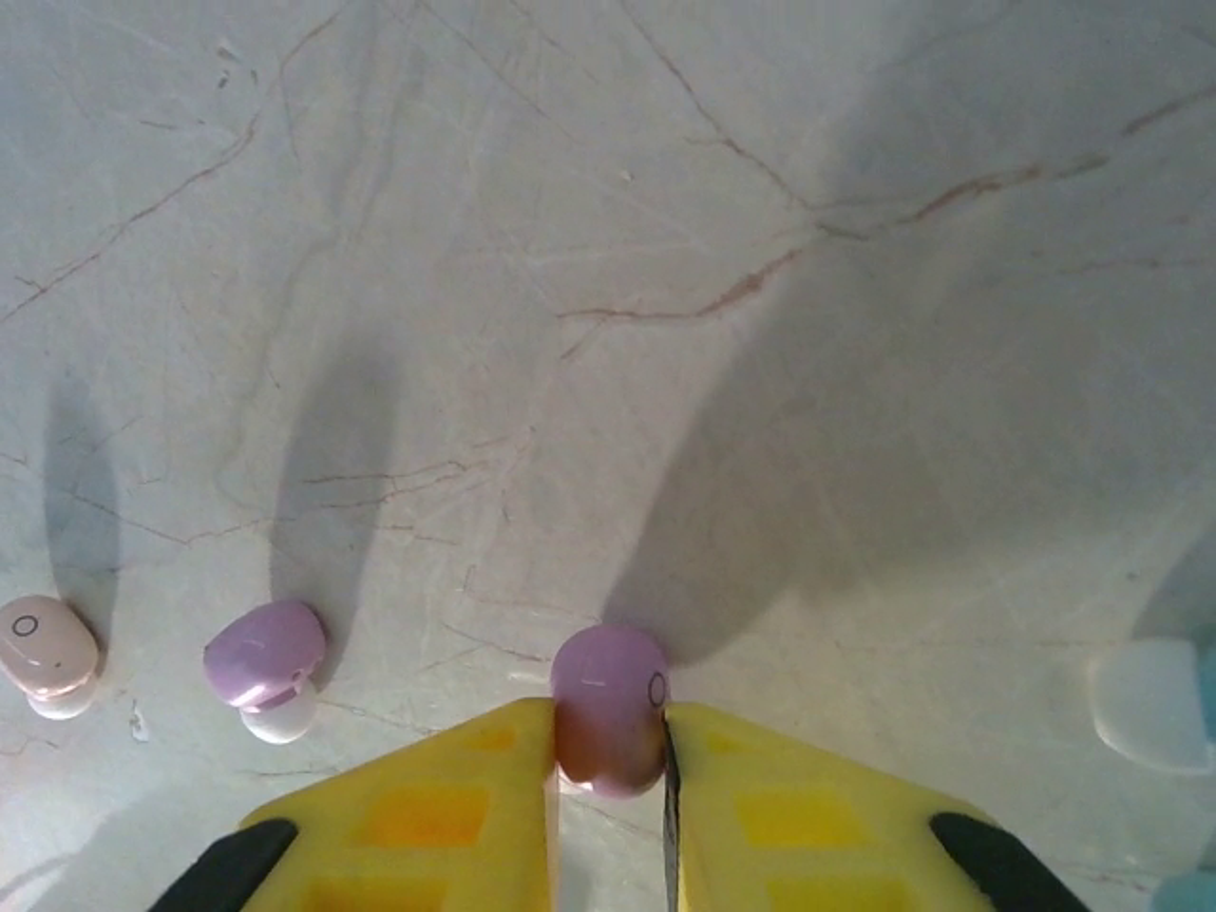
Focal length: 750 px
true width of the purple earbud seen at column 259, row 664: 18 mm
